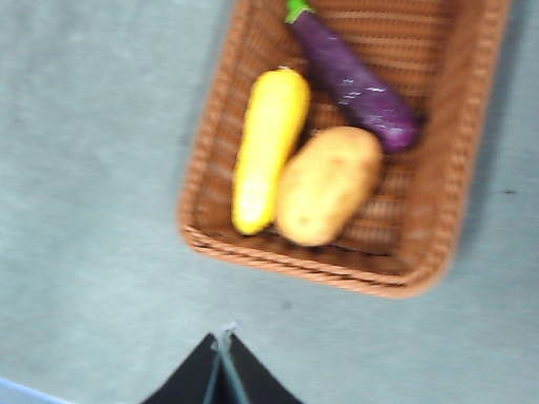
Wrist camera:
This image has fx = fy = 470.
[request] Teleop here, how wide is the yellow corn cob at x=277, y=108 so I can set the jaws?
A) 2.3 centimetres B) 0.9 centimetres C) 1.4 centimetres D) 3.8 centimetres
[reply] D
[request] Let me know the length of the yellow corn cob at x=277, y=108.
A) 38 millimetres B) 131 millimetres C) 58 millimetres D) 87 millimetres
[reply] B
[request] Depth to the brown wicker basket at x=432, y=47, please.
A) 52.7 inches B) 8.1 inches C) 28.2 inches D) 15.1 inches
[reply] D
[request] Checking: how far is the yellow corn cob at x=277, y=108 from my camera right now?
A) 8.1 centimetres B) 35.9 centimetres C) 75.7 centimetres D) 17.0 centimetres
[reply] B
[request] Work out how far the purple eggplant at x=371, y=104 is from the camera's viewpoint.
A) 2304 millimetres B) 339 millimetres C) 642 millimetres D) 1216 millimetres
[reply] B
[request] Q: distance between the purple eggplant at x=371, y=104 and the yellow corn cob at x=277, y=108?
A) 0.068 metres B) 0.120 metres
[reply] A
